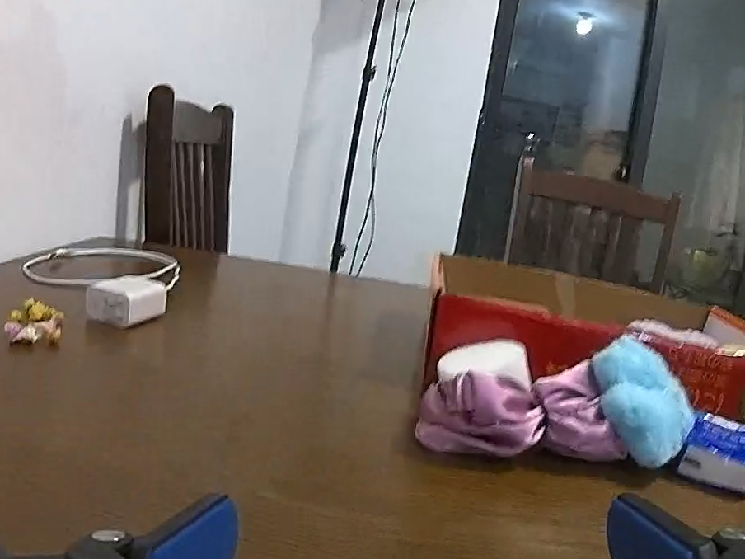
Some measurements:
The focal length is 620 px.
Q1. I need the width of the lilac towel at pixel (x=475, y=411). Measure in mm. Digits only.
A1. 44

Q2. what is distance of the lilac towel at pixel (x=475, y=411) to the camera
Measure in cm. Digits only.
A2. 33.6

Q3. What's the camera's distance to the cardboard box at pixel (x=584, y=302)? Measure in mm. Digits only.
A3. 653

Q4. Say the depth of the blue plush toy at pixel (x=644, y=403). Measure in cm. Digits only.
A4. 34.7

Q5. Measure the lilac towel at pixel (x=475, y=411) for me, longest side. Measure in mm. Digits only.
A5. 72

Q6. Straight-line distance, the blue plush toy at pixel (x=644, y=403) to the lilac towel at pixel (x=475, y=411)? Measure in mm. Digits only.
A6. 102

